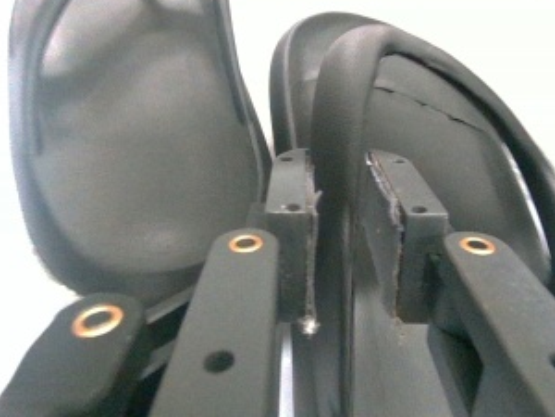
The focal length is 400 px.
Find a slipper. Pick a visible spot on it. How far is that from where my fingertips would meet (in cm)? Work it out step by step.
Where the fingertips would meet: at (348, 202), depth ≈ 11.2 cm
Slipper: at (139, 143), depth ≈ 15.8 cm
Ahead = object depth - fingertip depth = 15.8 - 11.2 = 4.6 cm
Right of the fingertips ≈ -7.8 cm
Down from the fingertips ≈ -2.2 cm
Total distance = √(ahead² + right² + down²) = √(4.6² + (-7.8)² + (-2.2)²) = 9.3 cm
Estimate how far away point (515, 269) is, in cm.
7.0
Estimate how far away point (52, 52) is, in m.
0.18
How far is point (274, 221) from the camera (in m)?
0.08
